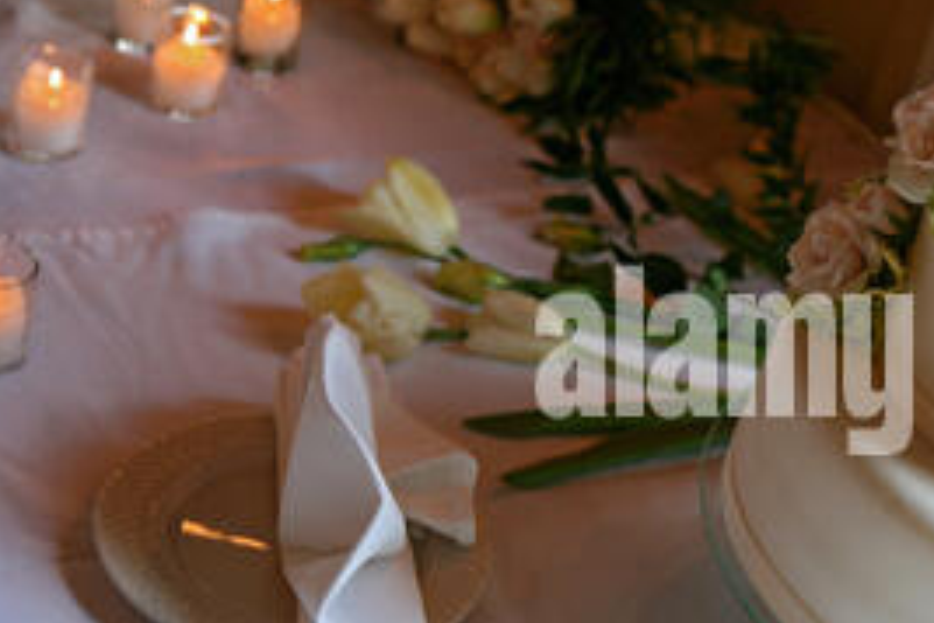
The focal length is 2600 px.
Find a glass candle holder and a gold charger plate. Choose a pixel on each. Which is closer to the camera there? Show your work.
Glass candle holder: at (50, 103), depth ≈ 157.9 cm
Gold charger plate: at (232, 544), depth ≈ 126.3 cm
Depths: 126.3 < 157.9
Closer to the camera: gold charger plate
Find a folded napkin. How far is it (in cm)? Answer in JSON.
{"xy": [362, 523], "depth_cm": 124.7}
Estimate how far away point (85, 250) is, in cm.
149.0
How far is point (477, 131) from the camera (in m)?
1.804
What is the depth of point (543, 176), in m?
1.750
